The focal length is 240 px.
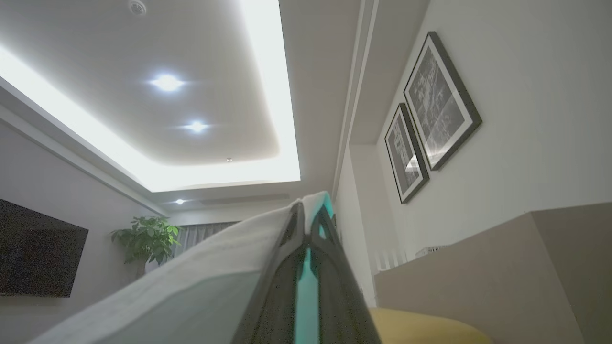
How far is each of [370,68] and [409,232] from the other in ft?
4.010

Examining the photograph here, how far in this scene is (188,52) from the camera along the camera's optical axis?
69.65 inches

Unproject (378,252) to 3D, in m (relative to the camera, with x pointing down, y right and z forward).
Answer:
(0.513, 0.599, 1.949)

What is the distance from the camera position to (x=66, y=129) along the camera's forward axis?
2.255 metres

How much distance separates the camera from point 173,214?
4.161m

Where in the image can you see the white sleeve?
[191, 286]

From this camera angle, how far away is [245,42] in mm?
1726

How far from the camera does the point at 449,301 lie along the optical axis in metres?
0.802

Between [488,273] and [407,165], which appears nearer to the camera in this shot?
[488,273]

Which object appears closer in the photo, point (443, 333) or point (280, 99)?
point (443, 333)

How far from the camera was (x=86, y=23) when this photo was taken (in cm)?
152.3

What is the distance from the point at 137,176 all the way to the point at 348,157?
9.285 ft

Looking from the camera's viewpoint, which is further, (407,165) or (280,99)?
(280,99)

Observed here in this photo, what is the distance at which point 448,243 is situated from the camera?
1.252m

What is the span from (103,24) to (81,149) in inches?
61.79

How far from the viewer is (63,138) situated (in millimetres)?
2299

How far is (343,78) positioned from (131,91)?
1.868 m

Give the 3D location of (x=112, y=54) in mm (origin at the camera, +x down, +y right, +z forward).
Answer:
(-1049, -1488, 1744)
